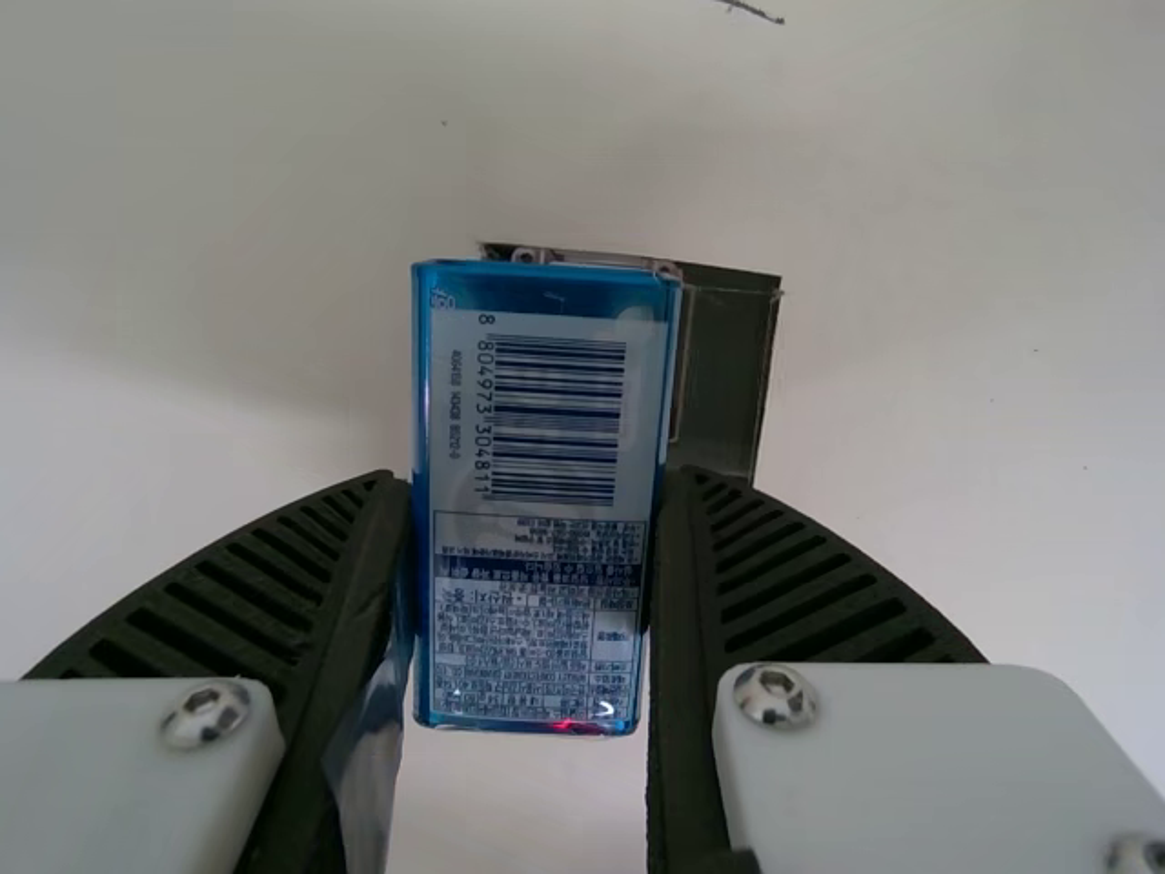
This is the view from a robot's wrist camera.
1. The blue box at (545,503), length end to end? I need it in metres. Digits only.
0.077
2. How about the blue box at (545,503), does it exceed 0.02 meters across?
yes
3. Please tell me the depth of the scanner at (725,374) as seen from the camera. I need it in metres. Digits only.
0.167
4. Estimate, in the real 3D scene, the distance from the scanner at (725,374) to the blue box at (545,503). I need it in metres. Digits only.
0.071
